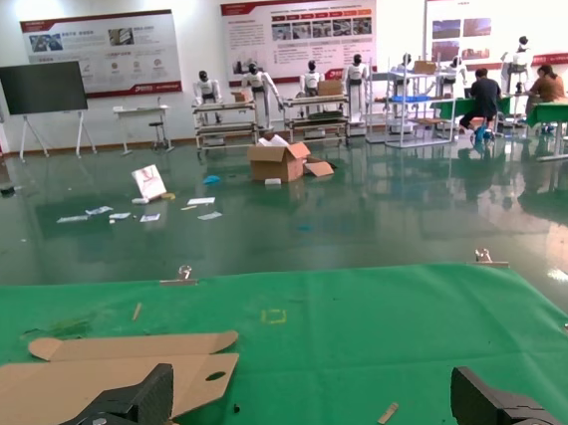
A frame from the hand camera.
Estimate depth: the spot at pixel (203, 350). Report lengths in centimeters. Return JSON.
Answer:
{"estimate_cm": 55.4}
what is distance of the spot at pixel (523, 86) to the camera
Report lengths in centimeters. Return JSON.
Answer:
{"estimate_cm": 657.9}
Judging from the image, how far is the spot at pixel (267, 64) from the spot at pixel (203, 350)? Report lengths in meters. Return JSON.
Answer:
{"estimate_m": 6.949}
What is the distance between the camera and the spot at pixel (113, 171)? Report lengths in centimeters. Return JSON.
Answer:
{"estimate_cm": 572.8}
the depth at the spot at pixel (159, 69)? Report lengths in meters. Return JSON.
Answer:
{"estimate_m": 6.763}
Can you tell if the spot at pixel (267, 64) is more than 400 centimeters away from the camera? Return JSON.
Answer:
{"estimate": true}
